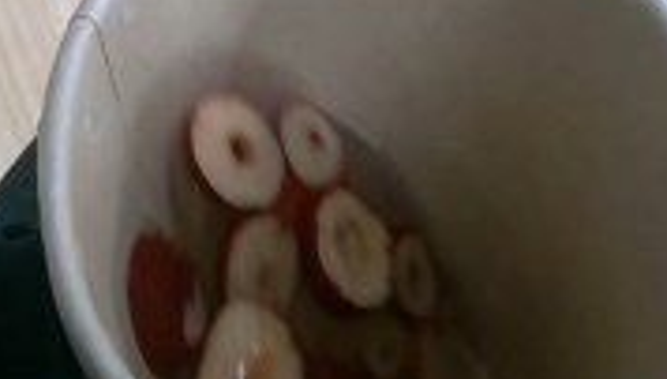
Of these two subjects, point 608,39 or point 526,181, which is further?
point 526,181

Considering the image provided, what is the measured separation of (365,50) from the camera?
4.63 inches

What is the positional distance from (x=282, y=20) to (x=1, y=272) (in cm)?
5.2

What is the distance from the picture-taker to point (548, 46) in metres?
0.10

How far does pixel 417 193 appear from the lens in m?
0.13

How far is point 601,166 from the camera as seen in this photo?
0.10 m

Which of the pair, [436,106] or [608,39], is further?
[436,106]

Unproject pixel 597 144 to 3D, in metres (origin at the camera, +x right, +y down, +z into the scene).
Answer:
(0.031, -0.005, 0.097)

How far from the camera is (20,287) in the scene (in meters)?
0.07

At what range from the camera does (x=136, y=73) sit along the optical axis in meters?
0.09

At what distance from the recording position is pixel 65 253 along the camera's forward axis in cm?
6.8

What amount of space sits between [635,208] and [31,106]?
35.3cm

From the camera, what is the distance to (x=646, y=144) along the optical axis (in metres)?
0.09

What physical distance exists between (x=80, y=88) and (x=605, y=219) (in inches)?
2.40

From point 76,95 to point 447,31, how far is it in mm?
56

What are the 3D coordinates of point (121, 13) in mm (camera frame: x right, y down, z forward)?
(-22, -18, 83)

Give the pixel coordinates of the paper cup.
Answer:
[399, 215]
